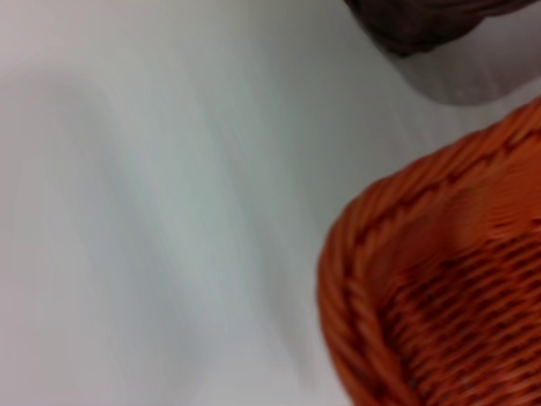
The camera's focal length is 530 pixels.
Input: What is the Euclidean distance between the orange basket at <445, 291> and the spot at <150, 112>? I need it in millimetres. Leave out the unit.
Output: 163
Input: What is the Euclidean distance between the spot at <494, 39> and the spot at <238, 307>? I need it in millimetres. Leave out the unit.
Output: 182
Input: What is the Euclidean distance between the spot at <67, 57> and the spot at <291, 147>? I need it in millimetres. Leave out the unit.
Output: 118
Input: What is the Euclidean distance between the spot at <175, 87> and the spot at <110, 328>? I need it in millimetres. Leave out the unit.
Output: 118
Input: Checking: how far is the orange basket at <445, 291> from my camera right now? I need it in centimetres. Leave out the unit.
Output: 24.4
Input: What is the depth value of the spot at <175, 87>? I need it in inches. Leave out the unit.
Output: 10.3
